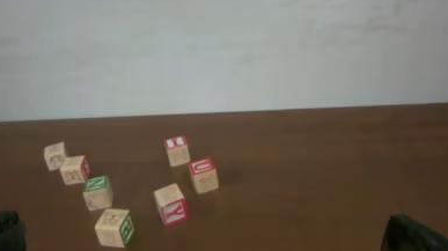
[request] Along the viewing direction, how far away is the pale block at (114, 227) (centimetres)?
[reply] 40.7
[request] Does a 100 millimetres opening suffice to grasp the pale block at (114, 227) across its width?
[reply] Yes
